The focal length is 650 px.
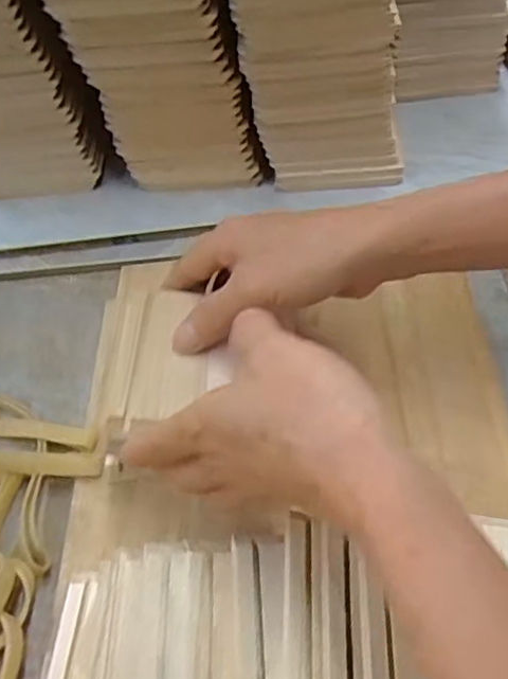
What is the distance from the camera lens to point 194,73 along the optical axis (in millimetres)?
427

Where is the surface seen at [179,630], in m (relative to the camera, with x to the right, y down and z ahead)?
(-0.032, 0.127, 0.311)

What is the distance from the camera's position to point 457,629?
7.79 inches

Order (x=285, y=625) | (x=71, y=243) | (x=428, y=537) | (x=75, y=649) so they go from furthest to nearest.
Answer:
(x=71, y=243) → (x=75, y=649) → (x=285, y=625) → (x=428, y=537)

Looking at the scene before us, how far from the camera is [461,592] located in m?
0.204

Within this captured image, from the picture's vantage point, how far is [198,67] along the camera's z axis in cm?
42.2

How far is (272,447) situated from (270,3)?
0.887ft

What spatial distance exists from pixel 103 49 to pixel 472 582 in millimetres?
374

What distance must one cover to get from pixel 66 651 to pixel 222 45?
13.88 inches

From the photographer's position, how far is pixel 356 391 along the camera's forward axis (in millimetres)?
238

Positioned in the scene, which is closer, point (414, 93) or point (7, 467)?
point (7, 467)

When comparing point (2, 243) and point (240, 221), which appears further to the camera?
point (2, 243)

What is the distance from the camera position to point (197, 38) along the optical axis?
0.402m

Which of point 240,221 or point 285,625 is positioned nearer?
point 285,625

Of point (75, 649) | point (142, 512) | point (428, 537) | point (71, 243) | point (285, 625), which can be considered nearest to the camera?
point (428, 537)

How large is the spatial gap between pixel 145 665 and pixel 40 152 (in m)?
0.361

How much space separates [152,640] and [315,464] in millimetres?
135

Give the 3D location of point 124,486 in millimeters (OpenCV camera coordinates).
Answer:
(-73, 82, 396)

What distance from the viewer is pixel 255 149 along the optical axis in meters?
0.483

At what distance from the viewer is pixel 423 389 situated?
1.316 feet

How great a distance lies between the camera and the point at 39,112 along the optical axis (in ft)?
1.533

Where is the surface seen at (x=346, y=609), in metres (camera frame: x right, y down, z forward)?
(0.042, 0.115, 0.296)

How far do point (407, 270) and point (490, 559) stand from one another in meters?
0.159
